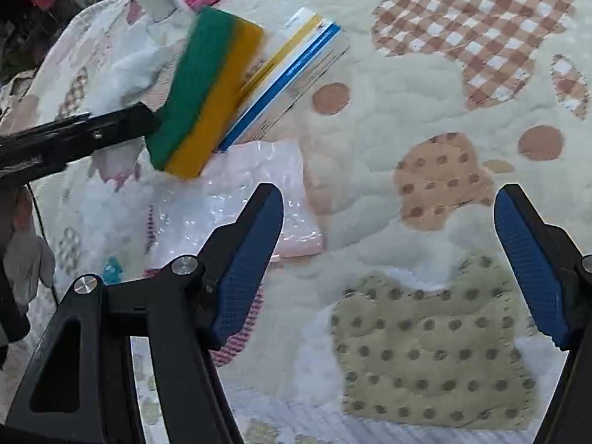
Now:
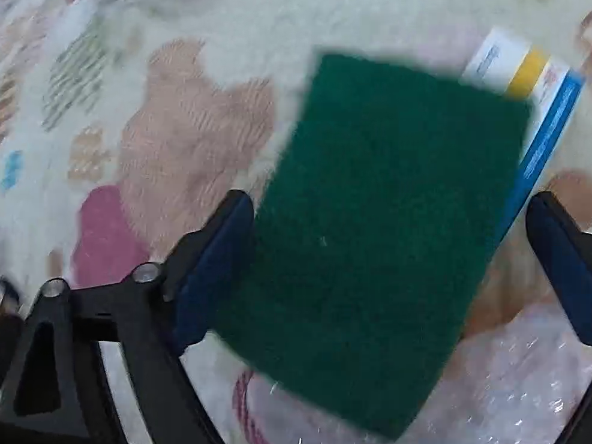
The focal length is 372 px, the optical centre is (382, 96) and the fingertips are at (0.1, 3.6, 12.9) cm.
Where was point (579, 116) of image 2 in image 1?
[355, 53]
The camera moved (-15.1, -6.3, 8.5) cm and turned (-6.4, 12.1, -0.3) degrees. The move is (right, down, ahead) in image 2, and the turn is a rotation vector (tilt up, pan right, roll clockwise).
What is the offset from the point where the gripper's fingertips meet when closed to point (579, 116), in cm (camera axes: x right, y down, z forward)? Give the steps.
Same point in image 1: (355, 53)
Lens distortion: noticeable, but triangulation still works here
Corrected for the turn = (355, 53) rotated by (6.4, -12.1, 0.3) degrees = (272, 7)
Parallax in x = 272 - 579 = -307 px
Pixels from centre = 272 - 382 = -110 px
Depth = (focal length · move right - pixels from centre · move ahead) / parallax = (372 · (-15.1) - (-110) · 8.5) / (-307) = (-5617.2 - (-935)) / (-307) = -4682.2 / (-307) = 15.3 cm
Right of the camera ≈ 9.0 cm
Down from the camera ≈ 0.9 cm
Offset = (right, down, depth) - fingertips = (9.0, 0.9, 15.3) - (0.1, 3.6, 12.9) = (8.9, -2.7, 2.4) cm
Between the fingers? no
